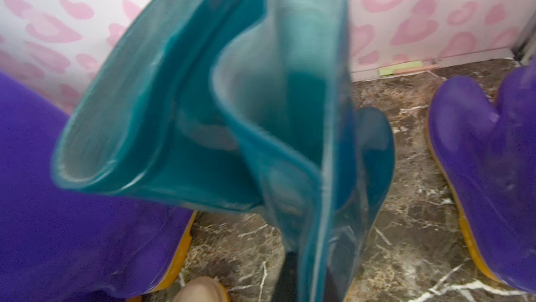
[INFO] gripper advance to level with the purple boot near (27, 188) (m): 0.074
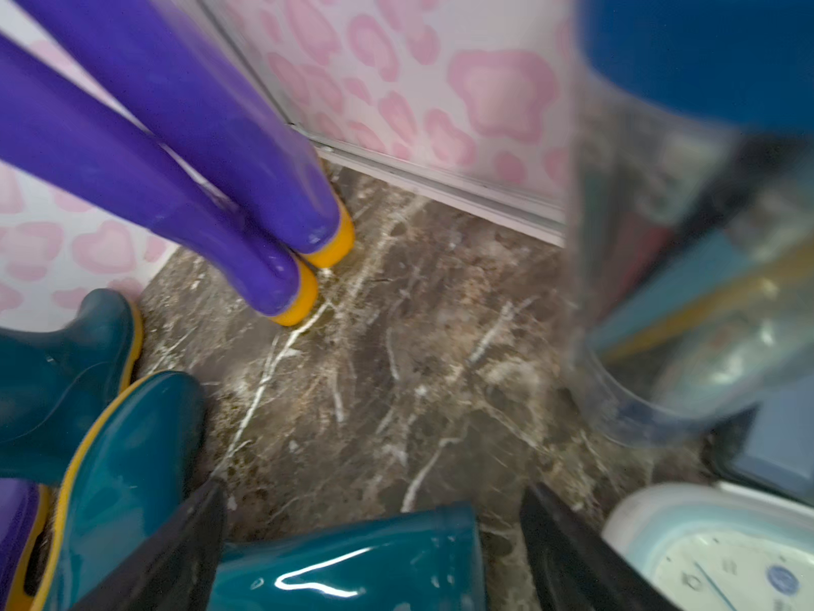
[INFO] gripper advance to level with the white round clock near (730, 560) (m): 0.015
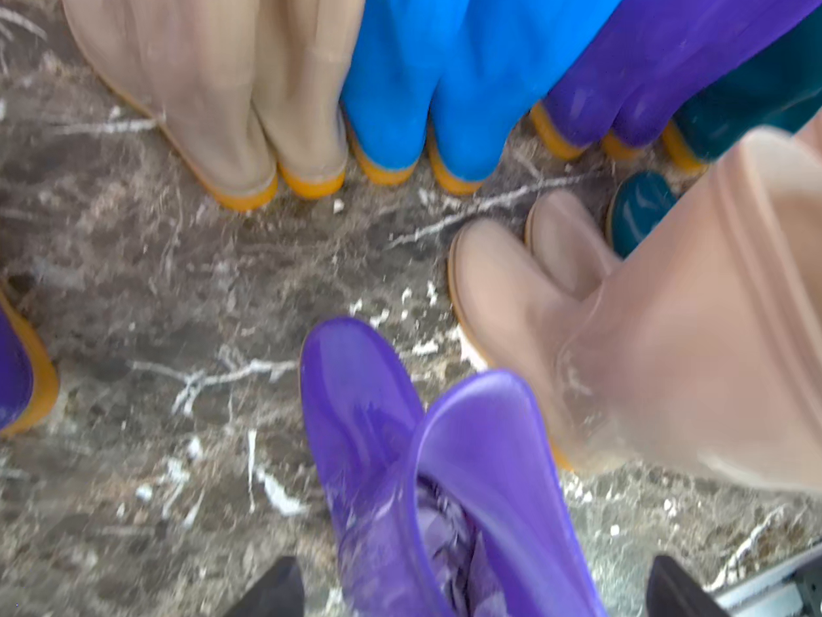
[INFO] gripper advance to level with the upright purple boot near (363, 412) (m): 0.196
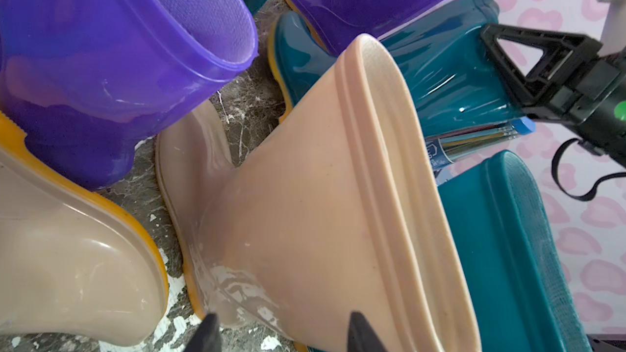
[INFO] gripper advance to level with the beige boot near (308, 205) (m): 0.094
